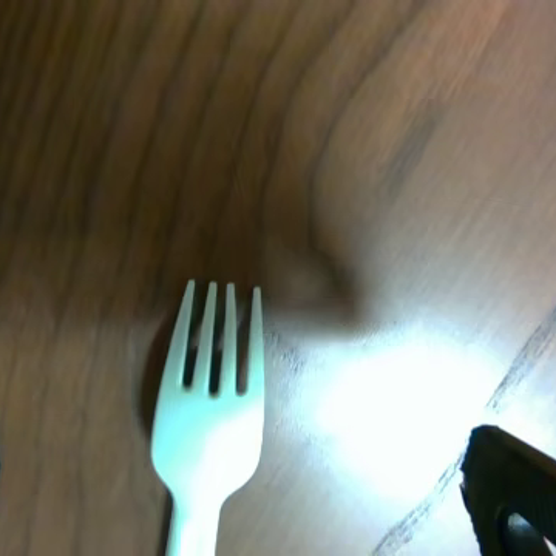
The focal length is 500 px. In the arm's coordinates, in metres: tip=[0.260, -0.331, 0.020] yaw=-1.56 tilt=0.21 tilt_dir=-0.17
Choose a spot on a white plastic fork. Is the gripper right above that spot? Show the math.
White plastic fork: at (207, 427)
Spot straight below the gripper: (222, 408)
Error right in the picture ≈ -0.003 m
Error up in the picture ≈ -0.005 m
Picture right, in the arm's axes = (cos(yaw), sin(yaw)) = (cos(-1.56), sin(-1.56)) = (0.011, -1.000)
Picture up, in the arm's axes = (-sin(yaw), cos(yaw)) = (1.000, 0.011)
Move = error right * picture right + error up * picture up = -0.003 * (0.011, -1.000) + (-0.005) * (1.000, 0.011) = (-0.005, 0.003) m
Goal = tip + move = (0.260, -0.331) + (-0.005, 0.003) = (0.255, -0.328) m
Distance to move = sqrt((-0.005)^2 + 0.003^2) = 0.006 m
Lined up (within 0.02 m)? 0.006 < 0.02, so yes
